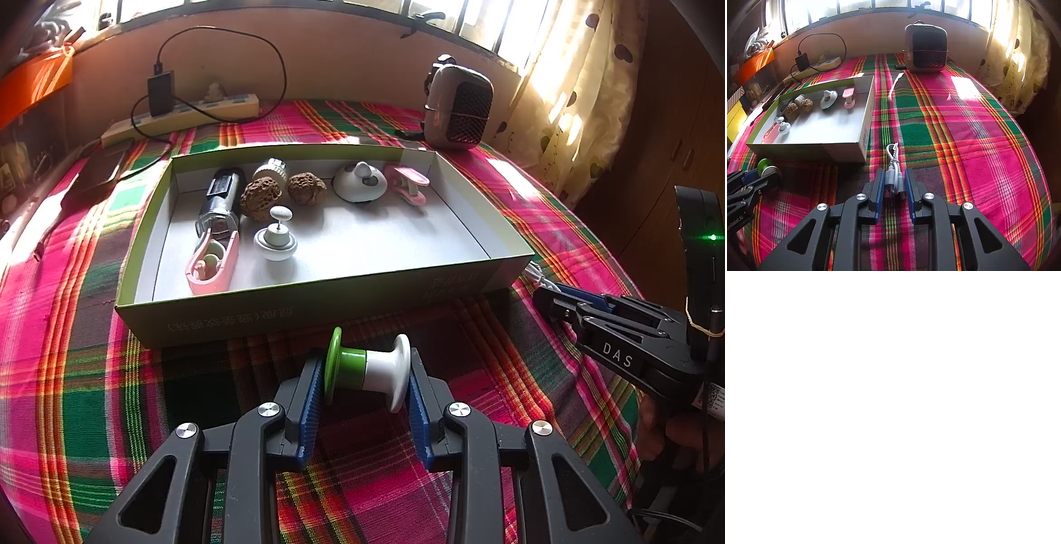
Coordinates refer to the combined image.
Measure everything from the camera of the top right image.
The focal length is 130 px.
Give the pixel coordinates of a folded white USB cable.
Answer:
(894, 167)

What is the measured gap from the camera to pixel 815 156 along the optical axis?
0.128 metres

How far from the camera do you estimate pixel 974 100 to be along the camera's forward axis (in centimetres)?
21.9

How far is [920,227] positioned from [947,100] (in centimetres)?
20.8

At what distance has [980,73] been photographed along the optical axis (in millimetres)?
491

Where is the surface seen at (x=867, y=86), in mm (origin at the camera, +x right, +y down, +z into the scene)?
(-46, -97, 215)

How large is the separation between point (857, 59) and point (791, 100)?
1.051ft

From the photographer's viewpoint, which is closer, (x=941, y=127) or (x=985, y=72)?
(x=941, y=127)

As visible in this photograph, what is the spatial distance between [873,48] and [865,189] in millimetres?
541

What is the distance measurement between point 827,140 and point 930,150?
0.134 metres

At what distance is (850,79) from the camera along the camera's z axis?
0.203 m

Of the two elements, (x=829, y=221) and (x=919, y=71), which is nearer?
(x=829, y=221)

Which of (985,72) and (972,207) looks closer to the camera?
(972,207)

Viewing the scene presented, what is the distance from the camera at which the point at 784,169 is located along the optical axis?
130 millimetres

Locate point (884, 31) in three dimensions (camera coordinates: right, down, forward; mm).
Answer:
(-35, -428, 372)

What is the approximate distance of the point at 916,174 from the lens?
0.423 ft

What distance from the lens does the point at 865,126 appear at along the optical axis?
14.1 centimetres

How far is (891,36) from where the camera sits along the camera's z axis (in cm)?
39.1
